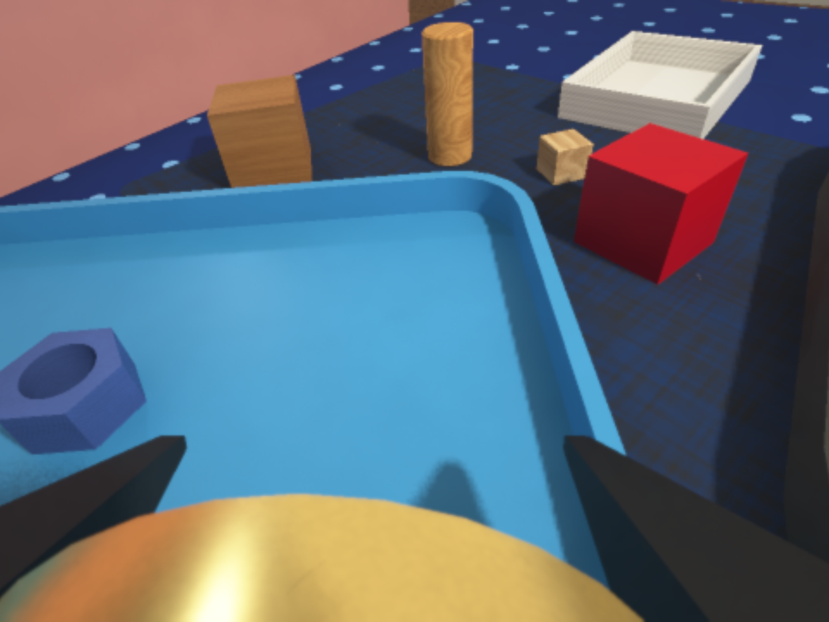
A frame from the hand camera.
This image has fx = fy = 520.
[request] Say whether the tray at <237, 353> is left of the gripper. True or false?
[reply] True.
[request] Current distance from fingertips to the tray at <662, 76>?
[reply] 14.8 inches.
[request] How much approach distance remains between the fingertips and the cube at <261, 132>?
[reply] 7.7 inches.
